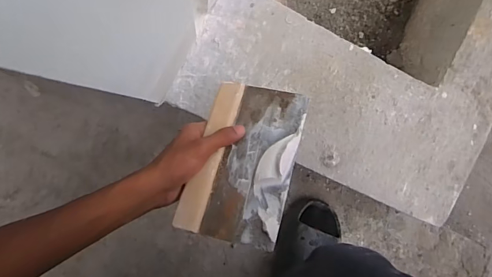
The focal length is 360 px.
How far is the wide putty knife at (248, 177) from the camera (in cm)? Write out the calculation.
Edge pixels: (263, 87), (223, 240)
Actual span across the view ≈ 18.5 cm
Span in pixels = √((263 − 223)² + (240 − 87)²) = 158 px
Distance = focal length × actual span / span in pixels = 360 × 18.5 / 158 = 42.2 cm
